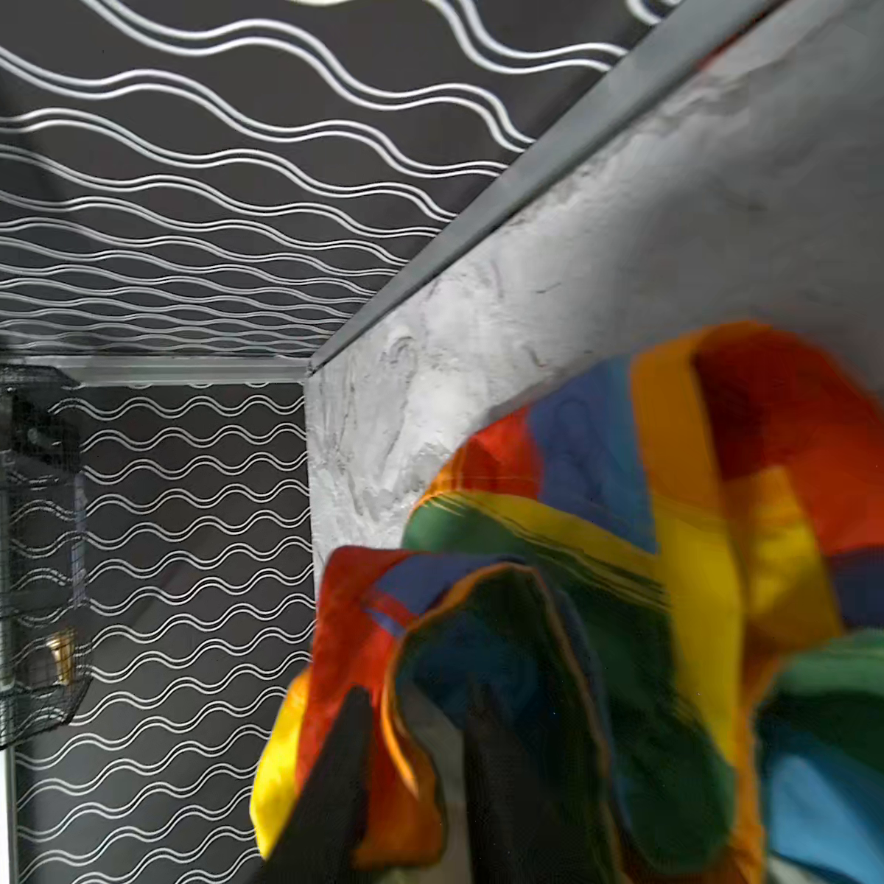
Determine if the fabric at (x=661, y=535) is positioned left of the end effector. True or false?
False.

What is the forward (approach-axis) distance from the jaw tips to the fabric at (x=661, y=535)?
Approximately 4 centimetres.

